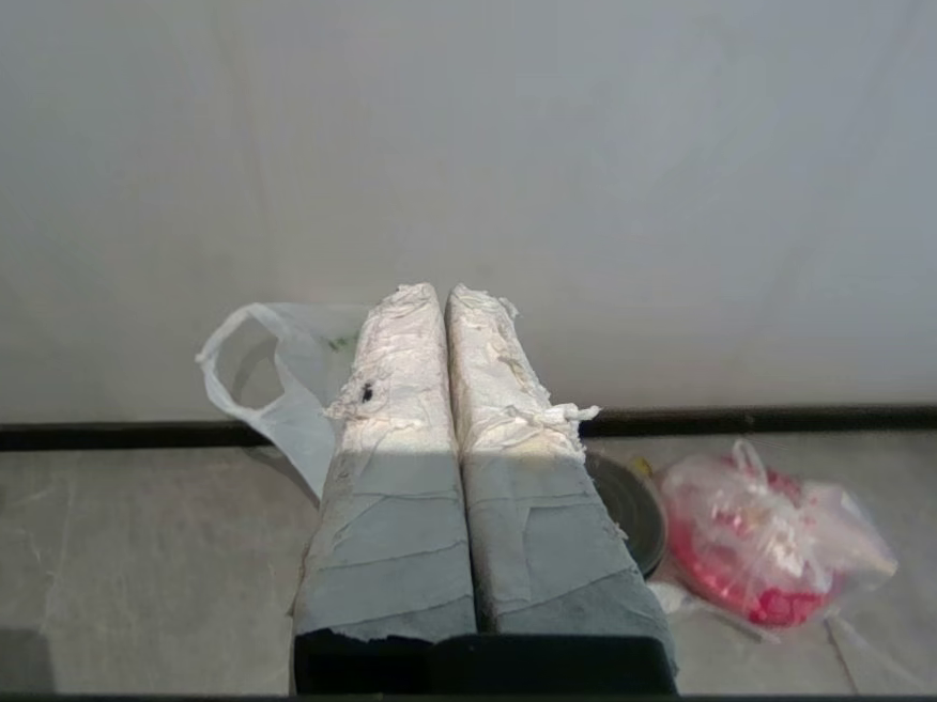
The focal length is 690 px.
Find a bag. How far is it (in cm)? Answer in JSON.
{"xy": [780, 549], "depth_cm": 69.5}
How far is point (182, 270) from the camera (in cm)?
71.1
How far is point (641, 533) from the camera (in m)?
0.72
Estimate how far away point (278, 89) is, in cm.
56.9
